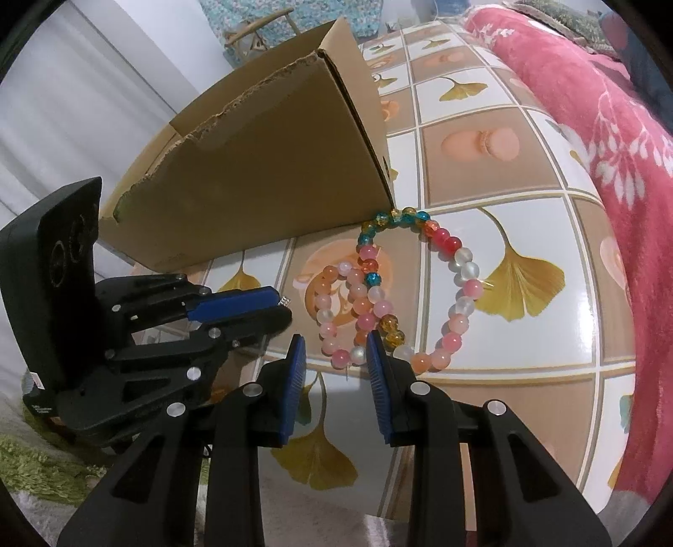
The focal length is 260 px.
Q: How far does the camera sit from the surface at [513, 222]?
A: About 11.3 cm.
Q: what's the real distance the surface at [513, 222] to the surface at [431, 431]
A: About 11.5 cm.
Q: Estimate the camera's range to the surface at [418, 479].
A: About 4.7 cm.
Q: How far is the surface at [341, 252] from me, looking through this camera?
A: About 16.8 cm.
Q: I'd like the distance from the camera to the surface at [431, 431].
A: About 5.8 cm.
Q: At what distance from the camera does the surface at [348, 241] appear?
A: About 16.9 cm.
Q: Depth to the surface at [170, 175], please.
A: About 13.0 cm.
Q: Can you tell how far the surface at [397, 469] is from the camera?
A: About 9.5 cm.
